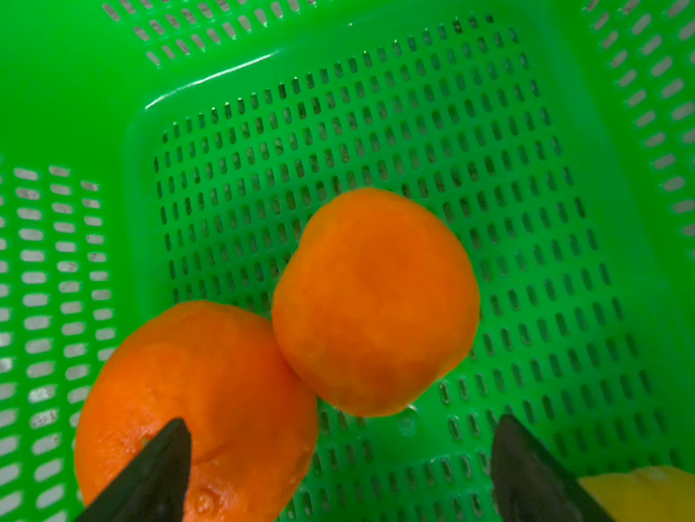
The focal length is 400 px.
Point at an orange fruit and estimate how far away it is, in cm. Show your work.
Position in the image: (199, 368)
Edges: (107, 361), (292, 495)
Span in pixels = sqrt((292 - 107)**2 + (495 - 361)**2) = 228 px
Actual span ~ 6.4 cm
Depth = focal length * actual span / span in pixels = 400 * 6.4 / 228 = 11.2 cm
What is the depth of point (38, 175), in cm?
14.7
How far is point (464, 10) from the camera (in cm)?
16.6
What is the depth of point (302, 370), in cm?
11.3
